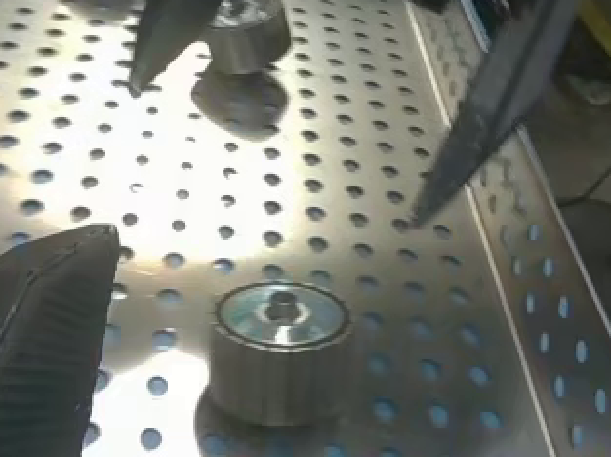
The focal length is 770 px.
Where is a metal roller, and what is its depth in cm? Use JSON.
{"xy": [282, 364], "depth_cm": 19.5}
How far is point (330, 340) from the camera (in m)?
0.200
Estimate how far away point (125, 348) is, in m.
0.208
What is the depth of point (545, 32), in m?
0.188
